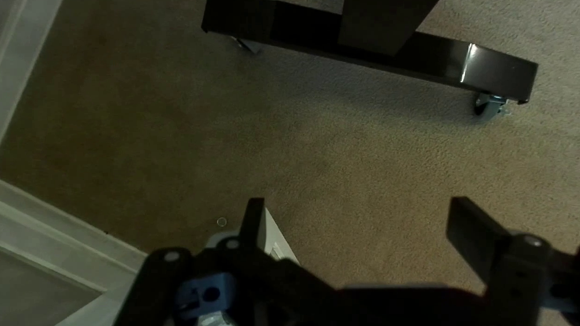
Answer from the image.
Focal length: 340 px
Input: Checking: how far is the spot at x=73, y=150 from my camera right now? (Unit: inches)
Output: 31.1in
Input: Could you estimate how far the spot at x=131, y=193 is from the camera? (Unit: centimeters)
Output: 78.3cm
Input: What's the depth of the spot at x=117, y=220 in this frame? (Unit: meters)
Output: 0.787m
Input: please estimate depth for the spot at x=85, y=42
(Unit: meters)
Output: 0.782m
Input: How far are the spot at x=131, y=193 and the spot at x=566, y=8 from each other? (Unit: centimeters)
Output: 101.4cm
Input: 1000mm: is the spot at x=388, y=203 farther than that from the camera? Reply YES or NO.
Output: NO
